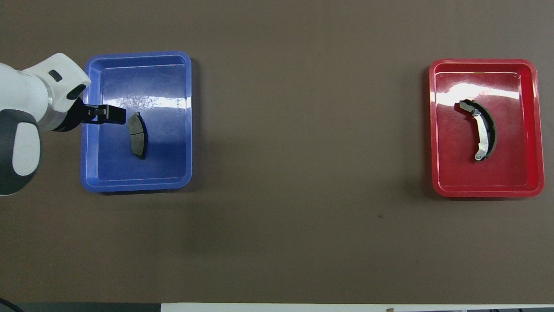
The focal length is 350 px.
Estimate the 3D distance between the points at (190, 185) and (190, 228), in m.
0.10
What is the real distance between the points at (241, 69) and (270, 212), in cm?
36.2
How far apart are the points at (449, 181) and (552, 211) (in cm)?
25.8
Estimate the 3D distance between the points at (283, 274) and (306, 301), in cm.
8.3
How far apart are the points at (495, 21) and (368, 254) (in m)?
0.67
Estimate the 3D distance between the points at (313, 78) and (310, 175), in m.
0.24
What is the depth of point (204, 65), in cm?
88.0
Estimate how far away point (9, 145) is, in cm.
42.8
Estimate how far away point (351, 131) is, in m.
0.85
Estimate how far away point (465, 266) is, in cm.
81.7
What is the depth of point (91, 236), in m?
0.83
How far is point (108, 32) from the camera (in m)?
0.89
